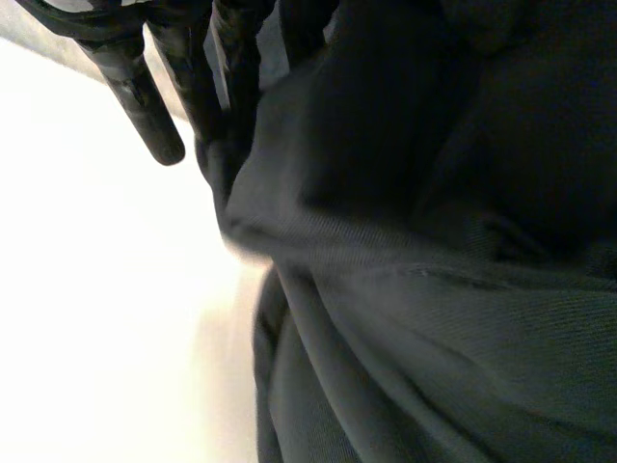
In this picture, how far from the camera is the spot at pixel x=67, y=229? -> 0.367m
How much more depth does the spot at pixel x=88, y=208 have than the spot at pixel x=53, y=339? -> 0.056m
is the spot at pixel x=51, y=314 nearer to camera compared to the spot at pixel x=218, y=298
Reply YES or NO. -> YES
depth of the spot at pixel x=164, y=361 -> 0.356m
In this picture, how far from the camera is the spot at pixel x=155, y=215? -> 0.407m
Distance between the spot at pixel x=67, y=229 and the spot at pixel x=51, y=314 please -> 0.084m
